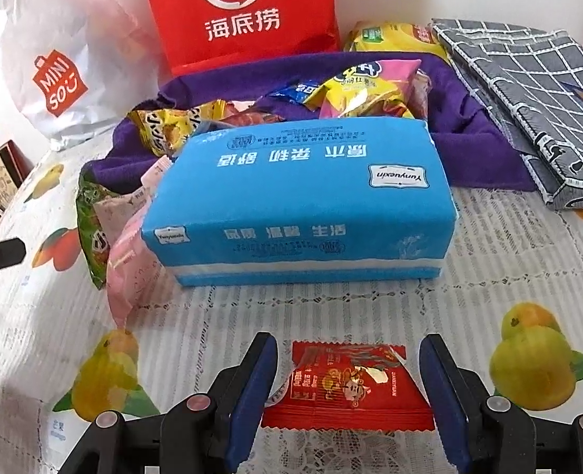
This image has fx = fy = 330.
Camera distance of the spot at [209, 204] in cm? Digits only.
15.3
Does the camera see the blue tissue pack at pixel [300, 194] from a shorter distance than the red snack packet at pixel [351, 387]? Return a boolean.
false
What depth does the camera see the grey checked pouch at pixel [569, 110] at in cm? Digits only.
23.4
When you look at this picture and think about how far things are from the camera, which would you say is nearer, the spot at [477, 360] or the spot at [106, 258]?
spot at [477, 360]
How far off is the spot at [197, 389] from whoever took this picture in cm? Digits only.
15.1
If I'm looking through this camera, how far away is the spot at [112, 35] in cm? Digits only.
32.5
